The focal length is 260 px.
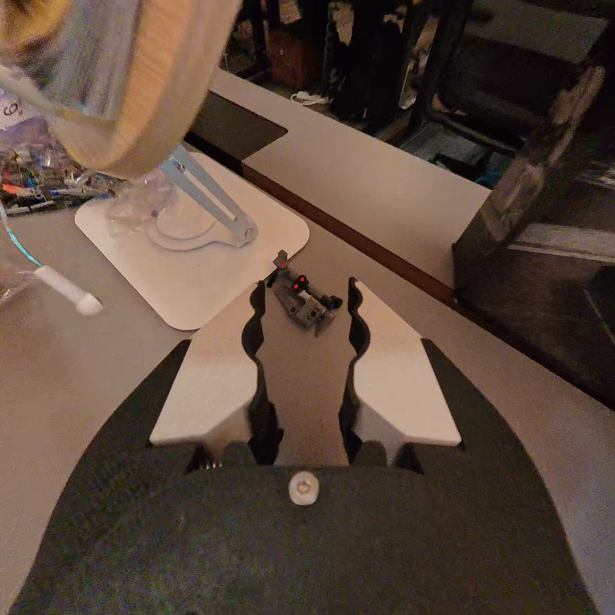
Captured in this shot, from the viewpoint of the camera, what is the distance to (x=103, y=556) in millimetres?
41

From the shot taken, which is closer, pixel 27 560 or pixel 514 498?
pixel 514 498

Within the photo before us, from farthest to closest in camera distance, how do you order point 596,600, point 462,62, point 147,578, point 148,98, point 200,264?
point 462,62
point 200,264
point 596,600
point 148,98
point 147,578

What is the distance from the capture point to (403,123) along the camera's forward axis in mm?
1702

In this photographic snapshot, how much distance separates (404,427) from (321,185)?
30.7cm

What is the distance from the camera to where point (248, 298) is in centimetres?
11.3

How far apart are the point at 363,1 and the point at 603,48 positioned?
1.976m

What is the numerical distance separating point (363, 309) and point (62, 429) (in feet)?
0.755

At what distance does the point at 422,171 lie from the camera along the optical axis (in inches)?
12.83

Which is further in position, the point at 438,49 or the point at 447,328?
the point at 438,49

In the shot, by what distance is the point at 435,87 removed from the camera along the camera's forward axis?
892 mm

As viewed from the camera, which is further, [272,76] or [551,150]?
[272,76]

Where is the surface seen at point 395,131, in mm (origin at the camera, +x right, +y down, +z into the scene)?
(562, -1123, 1662)

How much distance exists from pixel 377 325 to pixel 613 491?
0.703 feet

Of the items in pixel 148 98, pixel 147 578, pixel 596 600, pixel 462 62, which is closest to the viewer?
pixel 147 578

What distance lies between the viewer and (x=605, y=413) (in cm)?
18.9

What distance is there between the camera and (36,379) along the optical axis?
0.203m

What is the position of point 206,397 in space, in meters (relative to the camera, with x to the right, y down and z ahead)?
(-0.028, 0.024, 0.071)

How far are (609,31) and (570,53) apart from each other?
2.875 ft

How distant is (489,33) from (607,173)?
0.991m

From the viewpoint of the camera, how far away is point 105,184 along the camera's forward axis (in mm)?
290

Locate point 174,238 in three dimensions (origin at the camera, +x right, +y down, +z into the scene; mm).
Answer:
(-134, -70, 260)

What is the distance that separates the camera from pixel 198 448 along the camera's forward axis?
59 mm
